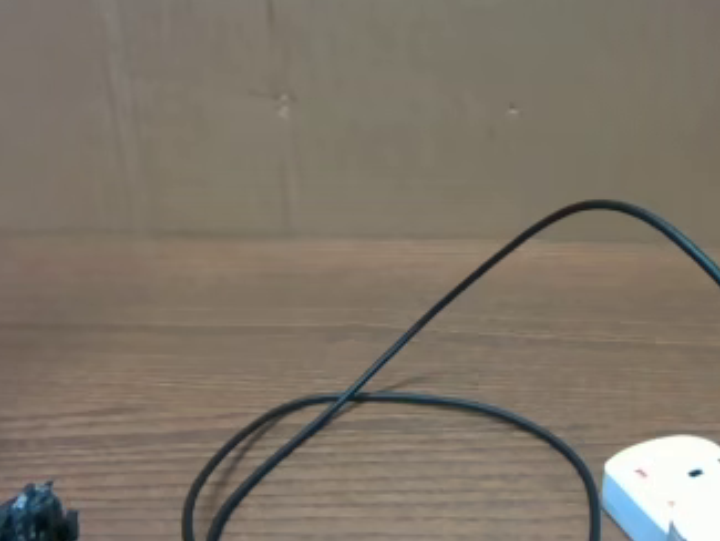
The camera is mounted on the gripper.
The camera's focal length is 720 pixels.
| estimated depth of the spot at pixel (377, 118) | 602 millimeters |
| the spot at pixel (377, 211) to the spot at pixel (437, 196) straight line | 55 millimeters |
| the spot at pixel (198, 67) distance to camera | 611 millimeters |
